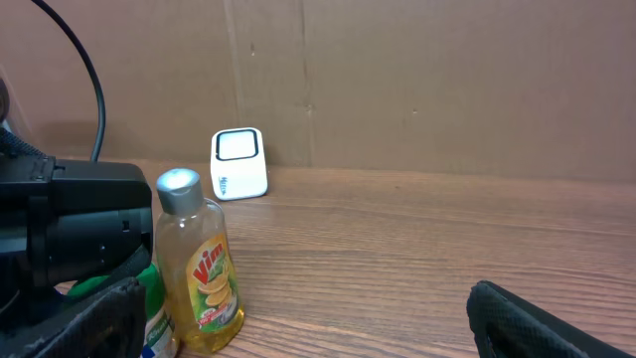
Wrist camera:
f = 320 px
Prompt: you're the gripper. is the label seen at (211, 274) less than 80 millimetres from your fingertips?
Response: no

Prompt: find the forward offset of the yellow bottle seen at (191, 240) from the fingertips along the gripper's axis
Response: approx. 130 millimetres

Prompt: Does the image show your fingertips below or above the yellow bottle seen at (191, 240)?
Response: below

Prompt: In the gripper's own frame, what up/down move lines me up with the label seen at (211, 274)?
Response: down: 108 millimetres

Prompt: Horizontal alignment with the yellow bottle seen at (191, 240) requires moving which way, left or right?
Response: left

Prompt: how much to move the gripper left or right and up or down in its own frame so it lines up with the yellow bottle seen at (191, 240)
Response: left: 95 millimetres / down: 73 millimetres

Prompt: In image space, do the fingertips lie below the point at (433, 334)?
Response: no

